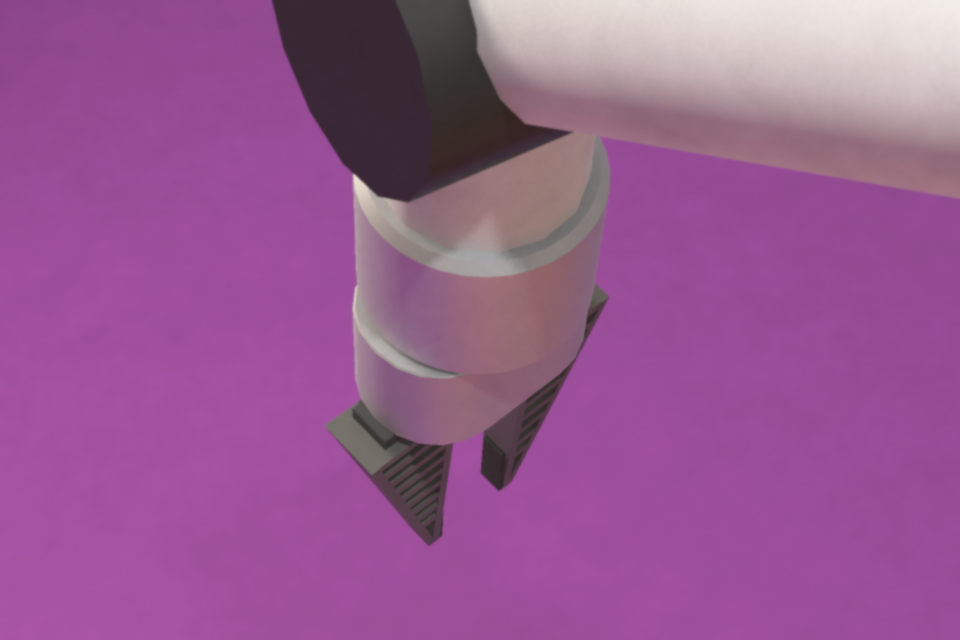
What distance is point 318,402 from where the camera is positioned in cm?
186.5

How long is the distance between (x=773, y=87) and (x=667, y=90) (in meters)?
0.03

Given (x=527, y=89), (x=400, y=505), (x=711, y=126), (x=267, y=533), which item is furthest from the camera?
(x=267, y=533)

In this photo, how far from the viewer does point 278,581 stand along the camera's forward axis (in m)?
1.69

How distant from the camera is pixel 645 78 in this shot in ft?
1.28

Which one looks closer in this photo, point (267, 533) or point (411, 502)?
point (411, 502)

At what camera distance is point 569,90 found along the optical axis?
0.42 meters

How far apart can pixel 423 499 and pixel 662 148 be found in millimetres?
1534

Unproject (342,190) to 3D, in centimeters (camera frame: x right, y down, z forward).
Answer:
(-15.3, -14.4, 213.3)

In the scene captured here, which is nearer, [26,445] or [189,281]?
[26,445]

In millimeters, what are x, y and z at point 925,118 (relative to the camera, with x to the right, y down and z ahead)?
(76, -35, 328)

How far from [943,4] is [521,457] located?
0.41 m

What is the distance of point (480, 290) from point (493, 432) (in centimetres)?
17.2

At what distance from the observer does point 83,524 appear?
175.6 cm

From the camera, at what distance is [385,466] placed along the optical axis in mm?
608

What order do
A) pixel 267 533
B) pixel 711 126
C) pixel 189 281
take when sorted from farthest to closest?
pixel 189 281 > pixel 267 533 > pixel 711 126

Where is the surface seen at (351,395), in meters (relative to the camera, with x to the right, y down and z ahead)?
(-0.126, 0.074, 1.871)

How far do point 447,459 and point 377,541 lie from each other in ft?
3.56

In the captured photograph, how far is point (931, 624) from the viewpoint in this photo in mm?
1609

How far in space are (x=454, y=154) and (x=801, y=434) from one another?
1384mm

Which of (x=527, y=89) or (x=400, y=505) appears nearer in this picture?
(x=527, y=89)

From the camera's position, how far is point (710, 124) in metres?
0.38

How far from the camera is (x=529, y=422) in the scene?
2.242 feet
